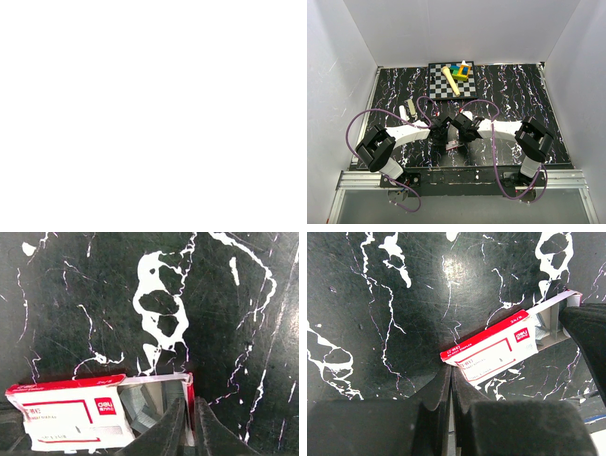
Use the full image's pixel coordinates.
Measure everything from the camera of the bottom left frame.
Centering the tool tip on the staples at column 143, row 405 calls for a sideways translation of 2 centimeters left.
